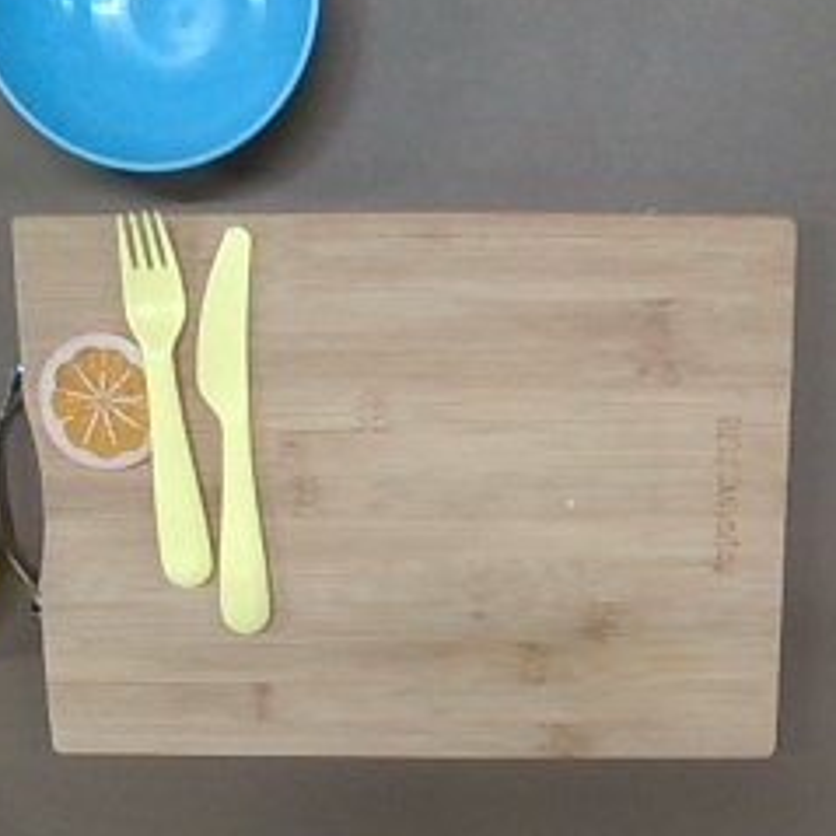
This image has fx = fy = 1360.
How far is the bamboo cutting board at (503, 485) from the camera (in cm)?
59.3
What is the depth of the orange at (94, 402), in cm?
58.7
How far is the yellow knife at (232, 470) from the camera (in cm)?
58.3
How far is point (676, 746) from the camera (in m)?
0.616
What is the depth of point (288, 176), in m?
0.575
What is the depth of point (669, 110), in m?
0.568
